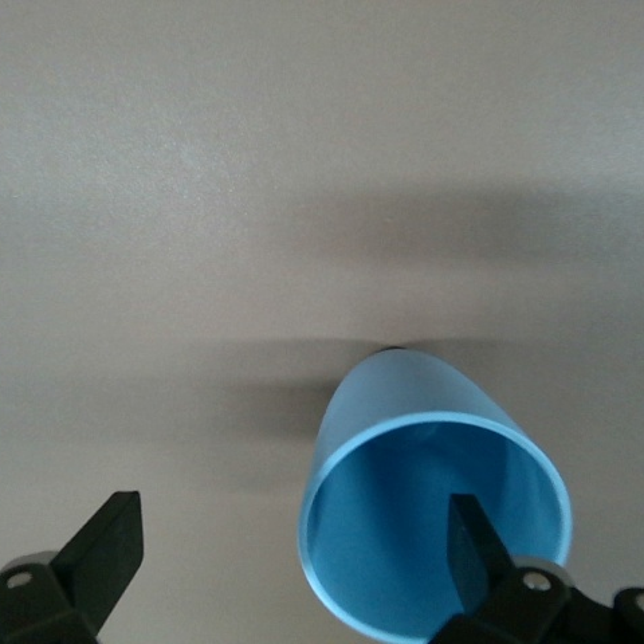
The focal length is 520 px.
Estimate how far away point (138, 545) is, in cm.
15.0
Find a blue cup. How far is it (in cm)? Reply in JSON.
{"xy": [411, 436], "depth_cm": 24.7}
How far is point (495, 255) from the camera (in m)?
0.227
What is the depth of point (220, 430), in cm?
25.0
